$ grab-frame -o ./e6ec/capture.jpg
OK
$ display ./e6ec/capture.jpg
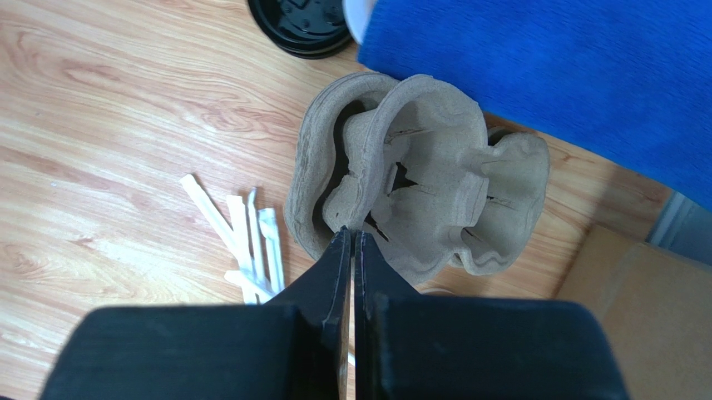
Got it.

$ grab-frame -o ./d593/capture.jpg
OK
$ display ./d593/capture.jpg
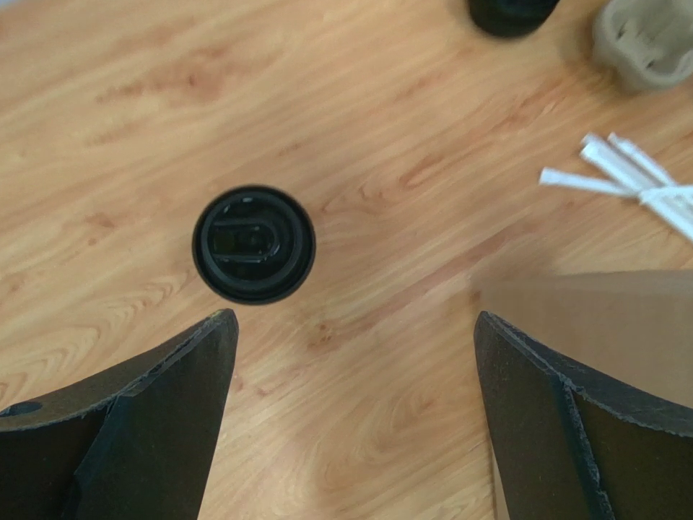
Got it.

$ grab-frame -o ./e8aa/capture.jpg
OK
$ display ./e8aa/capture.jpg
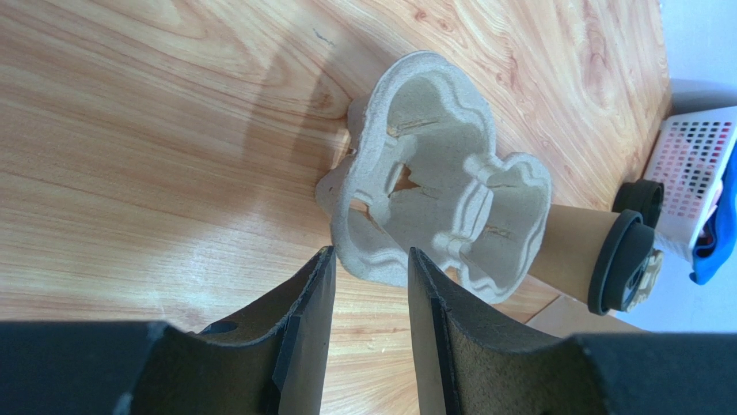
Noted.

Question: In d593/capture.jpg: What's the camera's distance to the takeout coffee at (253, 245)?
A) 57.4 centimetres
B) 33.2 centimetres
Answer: B

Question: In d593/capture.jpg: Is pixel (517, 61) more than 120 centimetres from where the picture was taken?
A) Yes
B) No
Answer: B

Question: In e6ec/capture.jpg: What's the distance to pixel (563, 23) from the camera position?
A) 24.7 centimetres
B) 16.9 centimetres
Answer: B

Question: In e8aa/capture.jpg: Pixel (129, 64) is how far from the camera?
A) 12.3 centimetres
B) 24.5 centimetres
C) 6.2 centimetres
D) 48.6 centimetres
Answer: A

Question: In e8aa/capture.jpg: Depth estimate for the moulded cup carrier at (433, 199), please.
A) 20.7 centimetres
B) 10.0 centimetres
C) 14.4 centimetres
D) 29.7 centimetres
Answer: A

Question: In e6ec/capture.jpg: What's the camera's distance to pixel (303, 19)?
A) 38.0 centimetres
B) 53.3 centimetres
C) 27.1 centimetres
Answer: C

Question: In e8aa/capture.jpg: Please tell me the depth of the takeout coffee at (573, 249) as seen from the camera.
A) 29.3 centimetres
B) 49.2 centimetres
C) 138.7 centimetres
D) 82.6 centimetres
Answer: A

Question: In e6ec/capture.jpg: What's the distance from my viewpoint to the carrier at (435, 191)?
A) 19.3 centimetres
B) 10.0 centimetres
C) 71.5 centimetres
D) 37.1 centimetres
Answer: A

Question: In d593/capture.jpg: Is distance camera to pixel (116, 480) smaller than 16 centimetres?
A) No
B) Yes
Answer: B

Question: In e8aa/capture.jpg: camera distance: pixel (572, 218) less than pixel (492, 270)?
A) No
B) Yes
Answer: A

